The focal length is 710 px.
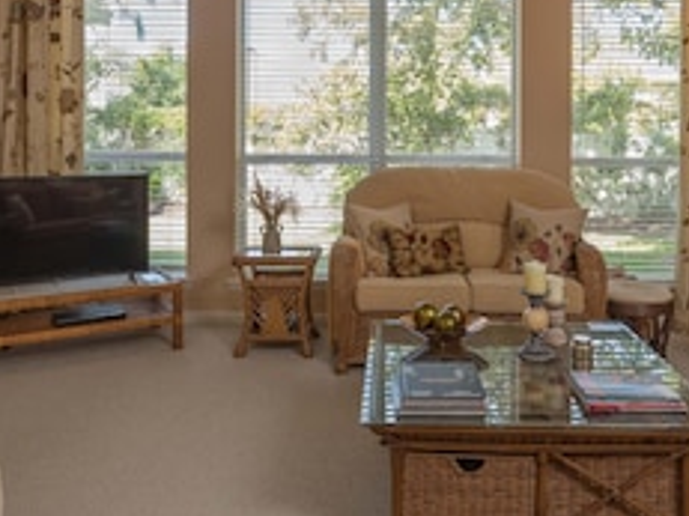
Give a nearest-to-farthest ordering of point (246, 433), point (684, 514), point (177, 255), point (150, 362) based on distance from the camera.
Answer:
point (684, 514)
point (246, 433)
point (150, 362)
point (177, 255)

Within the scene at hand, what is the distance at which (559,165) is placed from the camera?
15.0 feet

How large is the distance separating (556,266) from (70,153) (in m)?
3.05

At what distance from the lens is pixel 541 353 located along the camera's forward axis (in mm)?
2679

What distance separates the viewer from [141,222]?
4348 mm

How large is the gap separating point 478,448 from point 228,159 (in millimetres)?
2962

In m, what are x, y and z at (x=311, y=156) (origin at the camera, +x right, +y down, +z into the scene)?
(-0.21, -0.73, 4.73)

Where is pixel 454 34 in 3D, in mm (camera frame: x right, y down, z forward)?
(740, -1509, 4471)

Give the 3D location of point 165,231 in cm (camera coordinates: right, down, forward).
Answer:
(-118, -24, 486)

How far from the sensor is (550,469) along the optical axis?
7.44 feet

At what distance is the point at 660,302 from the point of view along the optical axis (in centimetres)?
384

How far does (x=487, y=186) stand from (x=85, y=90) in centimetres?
267

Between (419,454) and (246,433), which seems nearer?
(419,454)

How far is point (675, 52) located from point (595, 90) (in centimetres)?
57

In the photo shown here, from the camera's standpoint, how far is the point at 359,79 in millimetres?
4594

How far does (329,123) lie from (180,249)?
4.26ft

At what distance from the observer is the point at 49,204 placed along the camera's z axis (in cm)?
413

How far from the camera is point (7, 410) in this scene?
359 cm

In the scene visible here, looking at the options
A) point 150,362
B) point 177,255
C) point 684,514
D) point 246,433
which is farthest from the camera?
point 177,255

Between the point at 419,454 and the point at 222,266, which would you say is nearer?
the point at 419,454

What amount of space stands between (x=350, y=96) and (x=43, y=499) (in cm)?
286

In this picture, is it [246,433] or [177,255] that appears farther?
[177,255]

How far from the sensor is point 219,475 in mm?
2945
